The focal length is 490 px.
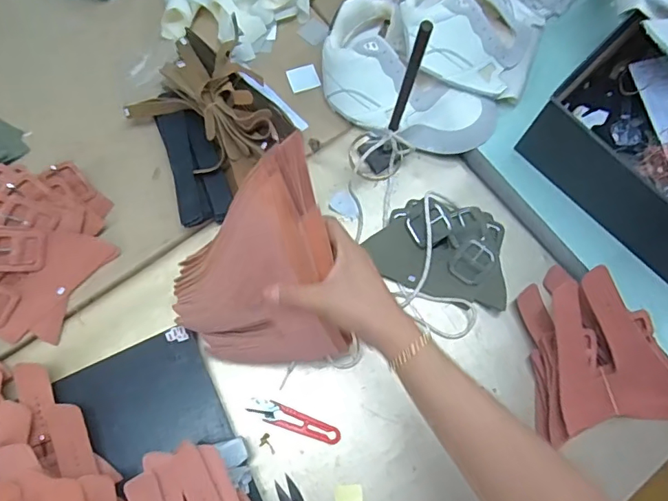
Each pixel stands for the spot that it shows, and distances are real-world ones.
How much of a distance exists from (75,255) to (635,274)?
63.5cm

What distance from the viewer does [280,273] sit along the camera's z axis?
41.3cm

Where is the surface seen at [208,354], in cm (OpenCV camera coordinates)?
(-13.9, 11.6, 54.2)

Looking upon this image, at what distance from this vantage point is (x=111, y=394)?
1.648ft

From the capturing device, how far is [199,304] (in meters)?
0.48

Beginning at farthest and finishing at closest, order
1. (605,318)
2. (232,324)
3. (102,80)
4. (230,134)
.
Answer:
(102,80) → (230,134) → (605,318) → (232,324)

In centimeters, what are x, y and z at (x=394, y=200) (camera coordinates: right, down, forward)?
(7.4, -6.2, 60.9)

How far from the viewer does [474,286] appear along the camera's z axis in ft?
1.84

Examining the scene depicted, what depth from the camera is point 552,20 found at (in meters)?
0.68

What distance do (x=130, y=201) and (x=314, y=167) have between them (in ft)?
0.75

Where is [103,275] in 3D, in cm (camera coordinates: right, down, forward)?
(-26.7, 2.9, 56.4)

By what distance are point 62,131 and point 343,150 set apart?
1.192ft

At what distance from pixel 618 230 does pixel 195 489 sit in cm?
52.1

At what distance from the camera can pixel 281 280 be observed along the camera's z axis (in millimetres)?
415

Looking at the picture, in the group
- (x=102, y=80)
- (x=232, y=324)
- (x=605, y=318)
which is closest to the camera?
(x=232, y=324)

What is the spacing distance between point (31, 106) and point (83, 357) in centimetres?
34.3

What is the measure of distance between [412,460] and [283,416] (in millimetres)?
145

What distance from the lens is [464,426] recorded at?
37.9 cm

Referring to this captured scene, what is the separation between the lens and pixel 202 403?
506 mm

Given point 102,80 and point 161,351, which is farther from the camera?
point 102,80

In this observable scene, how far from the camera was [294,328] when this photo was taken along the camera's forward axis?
0.45m

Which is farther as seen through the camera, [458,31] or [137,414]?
[458,31]

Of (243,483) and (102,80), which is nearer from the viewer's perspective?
(243,483)
